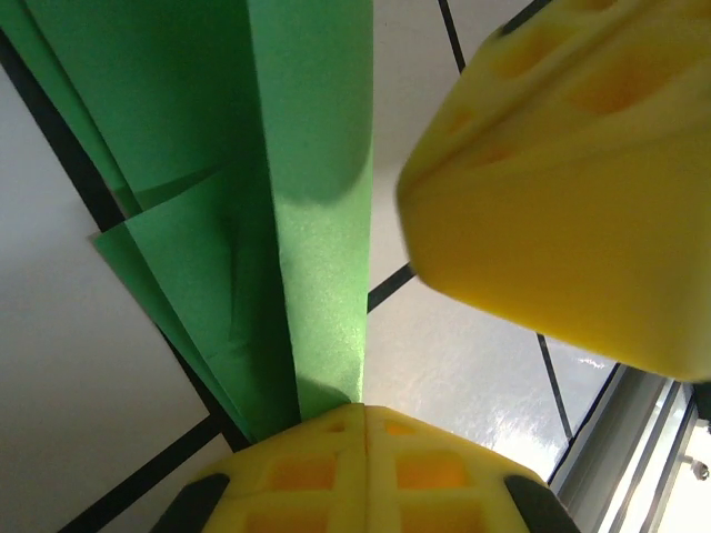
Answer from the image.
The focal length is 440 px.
Input: Which object has the greater depth, the surface at (51, 52) or the surface at (276, 428)?
Output: The surface at (276, 428).
Input: Report the depth value at the surface at (522, 396). Use inches. A rough figure will do.
Output: ~6 inches.
Input: Which one is deeper in the image, the surface at (270, 485) or the surface at (531, 379)?
Output: The surface at (531, 379).
